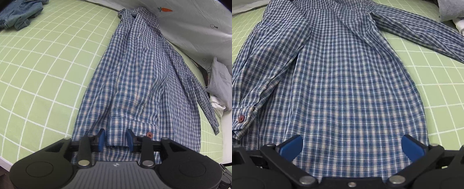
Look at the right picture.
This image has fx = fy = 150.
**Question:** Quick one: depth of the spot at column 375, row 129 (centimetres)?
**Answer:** 20.4

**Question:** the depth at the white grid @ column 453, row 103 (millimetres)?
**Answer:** 228

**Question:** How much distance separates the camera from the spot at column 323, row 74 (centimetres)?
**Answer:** 26.4

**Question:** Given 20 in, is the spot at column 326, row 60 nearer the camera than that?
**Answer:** Yes

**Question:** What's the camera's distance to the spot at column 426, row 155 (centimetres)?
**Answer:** 7.2

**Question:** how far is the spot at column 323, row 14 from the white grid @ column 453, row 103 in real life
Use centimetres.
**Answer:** 39.1

